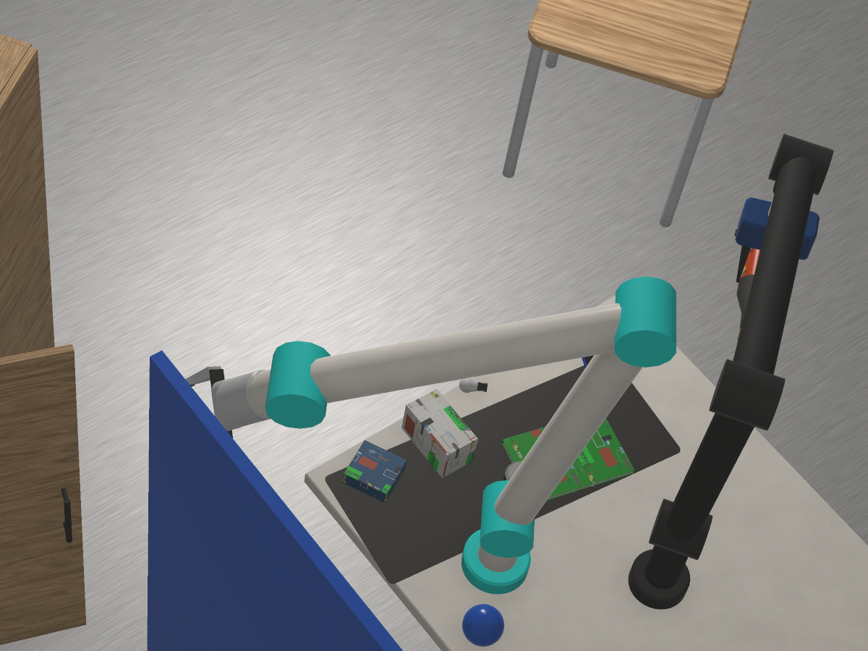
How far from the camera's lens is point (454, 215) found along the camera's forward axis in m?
4.499

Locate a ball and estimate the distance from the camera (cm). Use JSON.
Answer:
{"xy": [483, 625], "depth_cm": 308.8}

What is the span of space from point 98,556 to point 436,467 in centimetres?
89.6

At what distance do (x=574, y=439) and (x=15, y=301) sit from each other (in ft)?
4.475

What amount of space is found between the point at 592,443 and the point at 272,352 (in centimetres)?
104.7

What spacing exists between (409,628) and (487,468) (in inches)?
25.57

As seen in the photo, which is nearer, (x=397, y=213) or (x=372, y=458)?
(x=372, y=458)

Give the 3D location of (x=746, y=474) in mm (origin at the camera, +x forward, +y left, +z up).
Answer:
(3393, -537, -255)

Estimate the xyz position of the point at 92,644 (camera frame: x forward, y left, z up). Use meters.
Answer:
(3.762, 0.649, -0.606)

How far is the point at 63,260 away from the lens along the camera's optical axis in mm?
4292

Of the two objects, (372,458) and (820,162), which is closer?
(820,162)

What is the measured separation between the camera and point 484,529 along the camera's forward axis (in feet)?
10.074

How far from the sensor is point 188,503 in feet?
9.405

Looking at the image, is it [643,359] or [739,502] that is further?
[739,502]

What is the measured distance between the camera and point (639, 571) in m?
3.212

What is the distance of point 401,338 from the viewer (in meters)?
4.276

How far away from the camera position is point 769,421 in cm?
259.3

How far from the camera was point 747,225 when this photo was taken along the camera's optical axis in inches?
125.13
